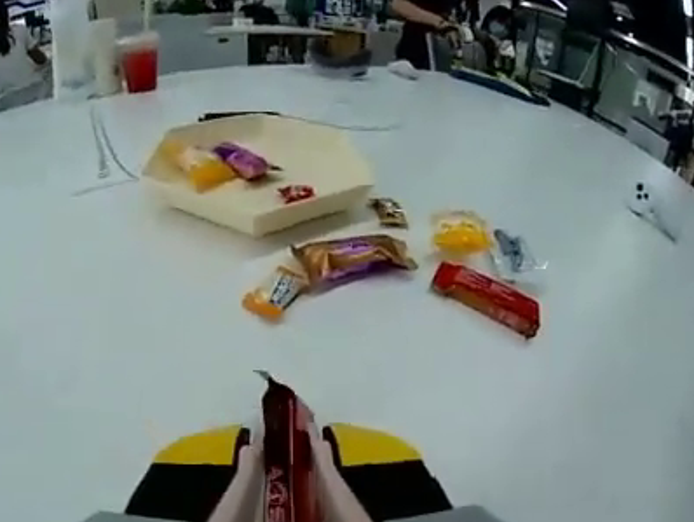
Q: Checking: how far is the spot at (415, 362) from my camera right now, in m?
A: I'd say 0.206 metres.
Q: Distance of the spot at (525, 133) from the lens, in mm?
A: Looks like 721 millimetres.
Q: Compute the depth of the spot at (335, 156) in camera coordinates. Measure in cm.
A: I'd estimate 36.9 centimetres.
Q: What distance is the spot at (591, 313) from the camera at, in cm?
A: 26.5 centimetres from the camera.
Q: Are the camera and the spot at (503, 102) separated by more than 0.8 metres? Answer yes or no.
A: Yes.
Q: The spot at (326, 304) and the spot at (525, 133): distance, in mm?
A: That's roughly 715 millimetres.
